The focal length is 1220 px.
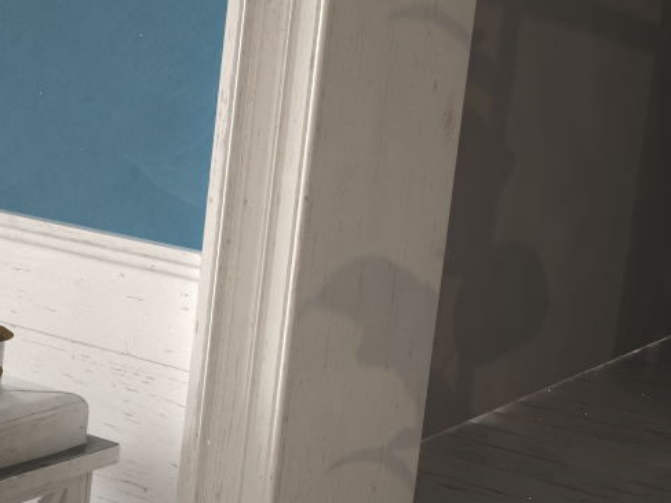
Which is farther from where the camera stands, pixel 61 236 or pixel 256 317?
pixel 61 236

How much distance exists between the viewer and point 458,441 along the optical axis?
3.03 meters

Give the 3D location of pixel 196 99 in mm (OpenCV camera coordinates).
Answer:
(-187, -206, 1675)

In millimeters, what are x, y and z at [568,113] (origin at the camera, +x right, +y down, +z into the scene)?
(674, -399, 3481)

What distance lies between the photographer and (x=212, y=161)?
1597 millimetres

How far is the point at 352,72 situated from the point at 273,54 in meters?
0.11

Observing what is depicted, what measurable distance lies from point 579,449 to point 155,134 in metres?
1.74

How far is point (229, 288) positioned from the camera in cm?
162

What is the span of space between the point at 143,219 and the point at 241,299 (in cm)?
22

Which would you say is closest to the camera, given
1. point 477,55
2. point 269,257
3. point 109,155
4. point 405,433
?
point 269,257

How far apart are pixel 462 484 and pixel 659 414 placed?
1.06 metres

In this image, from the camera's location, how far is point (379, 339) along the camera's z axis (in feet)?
5.88

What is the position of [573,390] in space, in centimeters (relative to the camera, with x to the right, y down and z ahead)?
(73, 43, 371)

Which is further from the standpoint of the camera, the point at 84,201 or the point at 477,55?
the point at 477,55

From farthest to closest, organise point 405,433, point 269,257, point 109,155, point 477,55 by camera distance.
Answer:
point 477,55 > point 405,433 > point 109,155 > point 269,257

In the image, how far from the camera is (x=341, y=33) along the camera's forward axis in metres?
1.56

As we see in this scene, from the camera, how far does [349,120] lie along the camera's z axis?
1616 millimetres

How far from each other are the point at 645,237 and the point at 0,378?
3123mm

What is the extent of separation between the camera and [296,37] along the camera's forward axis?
5.09 feet

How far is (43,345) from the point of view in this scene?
6.05ft

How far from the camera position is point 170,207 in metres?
1.71

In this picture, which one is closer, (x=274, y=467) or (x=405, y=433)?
(x=274, y=467)

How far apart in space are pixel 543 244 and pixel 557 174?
0.68ft
